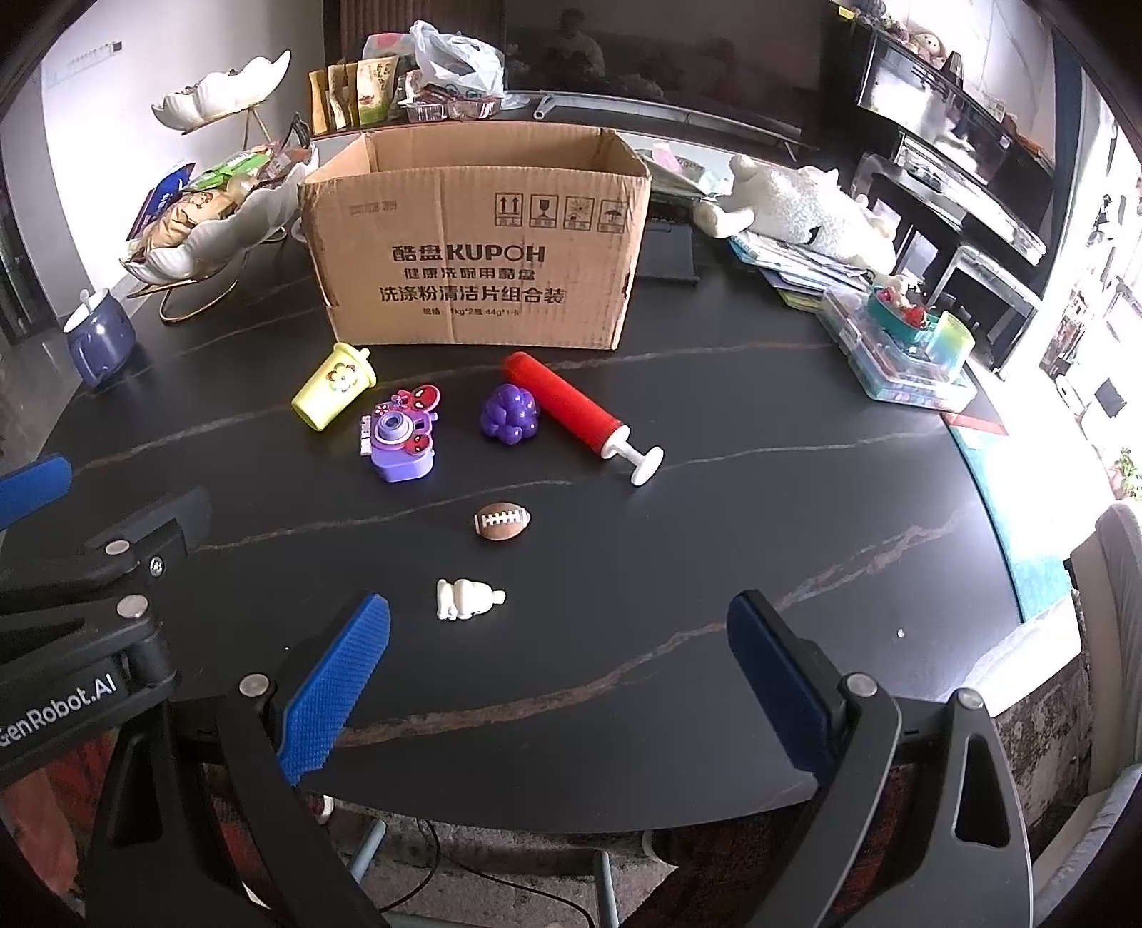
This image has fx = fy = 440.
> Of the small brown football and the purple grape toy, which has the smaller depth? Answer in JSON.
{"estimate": "small brown football"}
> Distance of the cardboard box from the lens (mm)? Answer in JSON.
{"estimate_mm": 250}
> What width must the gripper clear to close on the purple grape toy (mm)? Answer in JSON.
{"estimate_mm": 37}
